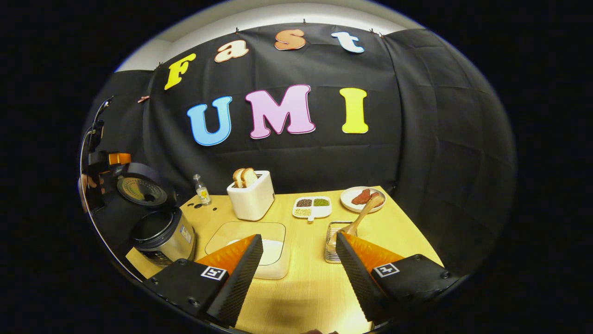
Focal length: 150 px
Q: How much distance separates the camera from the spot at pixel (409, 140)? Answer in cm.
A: It's about 74.6 cm away.
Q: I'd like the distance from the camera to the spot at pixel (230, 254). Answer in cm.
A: 9.1 cm, roughly.
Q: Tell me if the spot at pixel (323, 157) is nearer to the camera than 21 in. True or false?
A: False
